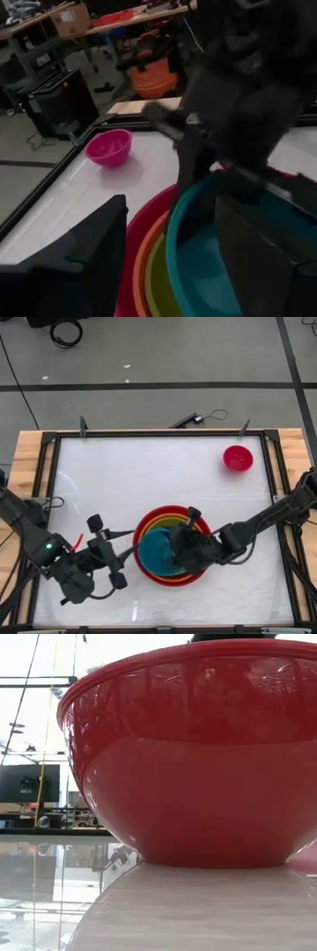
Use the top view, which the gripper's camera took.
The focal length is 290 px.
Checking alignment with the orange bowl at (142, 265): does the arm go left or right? left
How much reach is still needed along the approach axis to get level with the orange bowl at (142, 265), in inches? 7 inches
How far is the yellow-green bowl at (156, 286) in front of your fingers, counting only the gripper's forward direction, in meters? 0.15 meters
